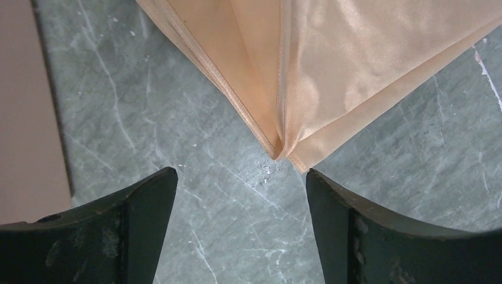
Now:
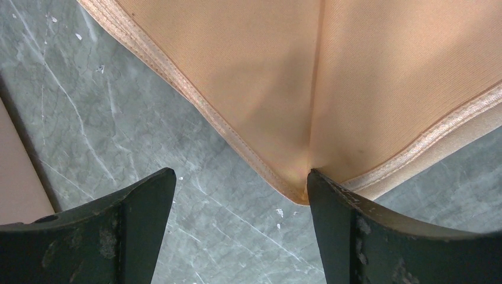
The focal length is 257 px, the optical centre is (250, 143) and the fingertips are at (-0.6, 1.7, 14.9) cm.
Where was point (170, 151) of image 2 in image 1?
[189, 123]
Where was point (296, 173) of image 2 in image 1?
[280, 134]
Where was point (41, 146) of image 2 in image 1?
[69, 119]
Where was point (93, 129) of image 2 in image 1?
[126, 105]
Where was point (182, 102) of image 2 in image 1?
[206, 86]
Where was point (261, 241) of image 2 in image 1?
[251, 194]
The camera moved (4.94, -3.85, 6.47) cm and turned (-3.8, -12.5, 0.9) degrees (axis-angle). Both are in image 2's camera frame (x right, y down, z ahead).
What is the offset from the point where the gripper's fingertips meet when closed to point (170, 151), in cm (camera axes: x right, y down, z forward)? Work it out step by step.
Match in image 1: (189, 123)
Lens distortion: small
Corrected for the turn = (189, 123) rotated by (3.8, 12.5, -0.9) degrees = (246, 107)
Disparity in x = 246 - 170 = 76 px
Pixels from centre = 246 - 250 = -4 px
Depth = (focal length * move right - pixels from centre * move ahead) / disparity = (257 * 4.94 - (-4) * 6.47) / 76 = (1269.58 - (-25.88)) / 76 = 1295.46 / 76 = 17.0 cm
Right of the camera = (x - centre x) * depth / focal length = (170 - 250) * 17.0 / 257 = -5.3 cm
Down from the camera = (y - centre y) * depth / focal length = (151 - 143) * 17.0 / 257 = 0.5 cm
From the fingertips = (right, down, depth) - fingertips = (-5.3, 0.5, 17.0) - (-0.6, 1.7, 14.9) = (-4.7, -1.2, 2.1) cm
Would the fingertips close on that exact spot? no
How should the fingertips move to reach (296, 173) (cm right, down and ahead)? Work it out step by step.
Match in image 1: (280, 134)
Lens distortion: small
Corrected for the turn = (280, 134) rotated by (3.8, 12.5, -0.9) degrees = (339, 115)
Disparity in y = 115 - 173 = -58 px
Pixels from centre = 115 - 143 = -28 px
Depth = (focal length * move down - pixels from centre * move ahead) / disparity = (257 * (-3.85) - (-28) * 6.47) / (-58) = (-989.45 - (-181.16)) / (-58) = -808.29 / (-58) = 13.9 cm
Right of the camera = (x - centre x) * depth / focal length = (296 - 250) * 13.9 / 257 = 2.5 cm
Down from the camera = (y - centre y) * depth / focal length = (173 - 143) * 13.9 / 257 = 1.6 cm
From the fingertips = (right, down, depth) - fingertips = (2.5, 1.6, 13.9) - (-0.6, 1.7, 14.9) = (3.1, -0.1, -1.0) cm
Would the fingertips close on that exact spot? maybe
